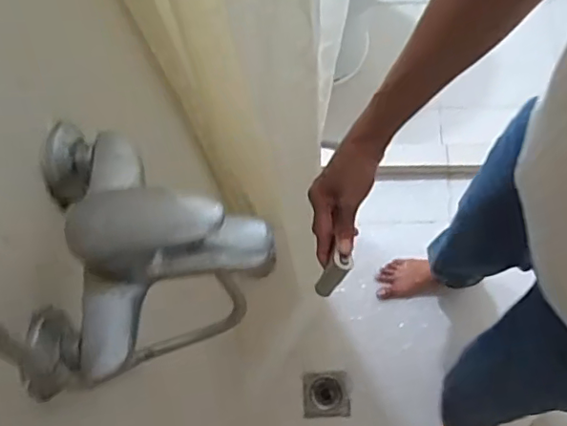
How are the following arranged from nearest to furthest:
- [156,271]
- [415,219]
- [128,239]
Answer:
1. [128,239]
2. [156,271]
3. [415,219]

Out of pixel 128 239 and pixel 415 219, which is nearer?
pixel 128 239

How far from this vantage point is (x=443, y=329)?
4.046ft

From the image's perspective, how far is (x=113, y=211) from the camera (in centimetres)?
36.0

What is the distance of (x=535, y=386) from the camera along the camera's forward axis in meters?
0.605

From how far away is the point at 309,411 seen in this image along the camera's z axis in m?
1.177

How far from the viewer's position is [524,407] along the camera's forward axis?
2.119 feet

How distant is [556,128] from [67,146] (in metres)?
0.355

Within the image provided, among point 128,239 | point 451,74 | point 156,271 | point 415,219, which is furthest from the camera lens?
point 415,219

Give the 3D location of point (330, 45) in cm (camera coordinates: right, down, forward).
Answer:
(5.2, -17.3, 60.5)

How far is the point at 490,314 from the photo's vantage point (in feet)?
4.079

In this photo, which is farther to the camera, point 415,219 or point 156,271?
point 415,219

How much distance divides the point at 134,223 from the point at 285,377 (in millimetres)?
903

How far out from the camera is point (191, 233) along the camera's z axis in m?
0.363

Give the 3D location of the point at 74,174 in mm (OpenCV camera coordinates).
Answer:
(-159, -28, 456)

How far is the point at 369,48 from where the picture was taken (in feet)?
4.935

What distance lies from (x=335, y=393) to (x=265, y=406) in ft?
0.514

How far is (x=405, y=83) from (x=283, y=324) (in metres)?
0.819

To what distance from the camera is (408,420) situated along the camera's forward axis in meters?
1.182

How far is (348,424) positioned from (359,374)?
0.110 m

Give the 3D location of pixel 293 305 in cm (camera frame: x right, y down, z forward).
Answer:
(2.5, 20.4, 121.4)

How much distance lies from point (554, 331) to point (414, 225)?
27.28 inches
